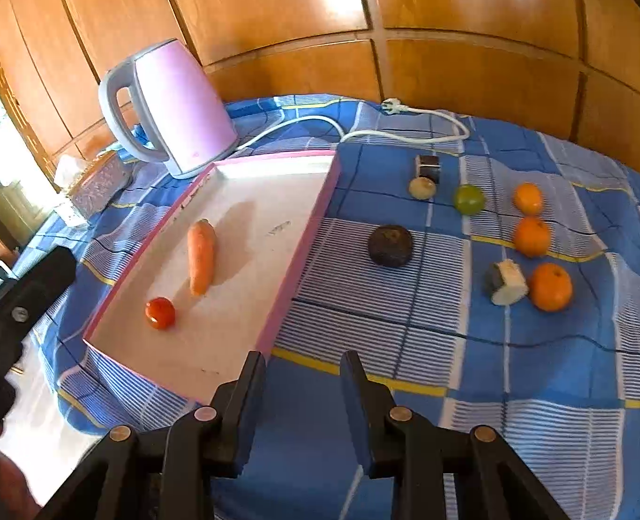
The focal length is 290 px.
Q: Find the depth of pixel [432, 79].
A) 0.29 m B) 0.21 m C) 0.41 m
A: C
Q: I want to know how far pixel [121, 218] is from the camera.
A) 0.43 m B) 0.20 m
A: A
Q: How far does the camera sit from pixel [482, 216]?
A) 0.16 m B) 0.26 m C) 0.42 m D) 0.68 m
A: B
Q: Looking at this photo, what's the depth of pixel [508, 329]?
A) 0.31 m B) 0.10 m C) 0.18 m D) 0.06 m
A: C
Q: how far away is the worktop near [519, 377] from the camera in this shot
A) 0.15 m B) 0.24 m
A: A
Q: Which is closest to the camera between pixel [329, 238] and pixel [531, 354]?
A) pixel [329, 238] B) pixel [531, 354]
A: B
